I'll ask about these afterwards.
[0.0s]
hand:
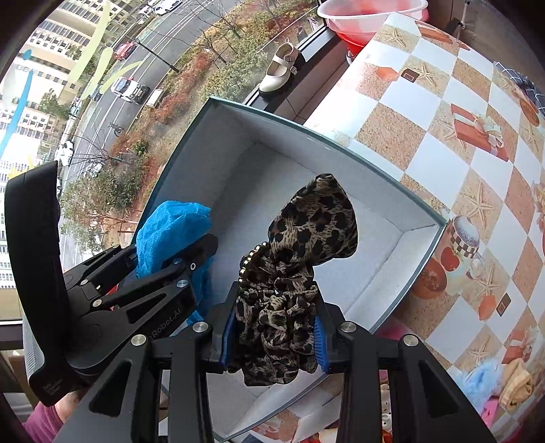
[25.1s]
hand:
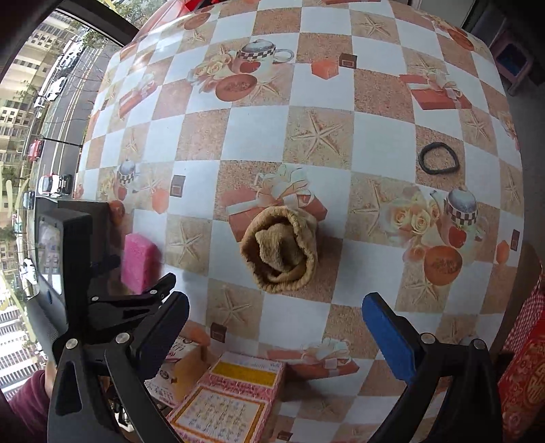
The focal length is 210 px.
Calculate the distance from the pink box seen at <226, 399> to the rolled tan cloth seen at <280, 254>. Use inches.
They're about 5.6 inches apart.

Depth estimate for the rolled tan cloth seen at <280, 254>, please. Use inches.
Estimated at 4.8 inches.

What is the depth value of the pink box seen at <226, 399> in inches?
5.5 inches or so.

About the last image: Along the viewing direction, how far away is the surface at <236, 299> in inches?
I'd estimate 8.3 inches.

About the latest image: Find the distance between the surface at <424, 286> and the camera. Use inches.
It's about 6.6 inches away.

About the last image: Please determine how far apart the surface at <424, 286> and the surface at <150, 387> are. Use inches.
It comes to 13.4 inches.

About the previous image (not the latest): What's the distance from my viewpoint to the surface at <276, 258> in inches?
Approximately 4.0 inches.

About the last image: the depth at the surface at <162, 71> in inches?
Roughly 8.7 inches from the viewpoint.

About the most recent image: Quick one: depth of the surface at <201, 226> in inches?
About 8.5 inches from the camera.

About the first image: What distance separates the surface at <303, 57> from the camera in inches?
Roughly 22.9 inches from the viewpoint.

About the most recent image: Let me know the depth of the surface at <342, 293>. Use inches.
7.4 inches from the camera.

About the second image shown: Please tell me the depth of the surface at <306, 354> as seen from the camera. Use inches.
Somewhere near 7.8 inches.

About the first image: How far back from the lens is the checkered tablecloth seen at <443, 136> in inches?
That's 6.4 inches.

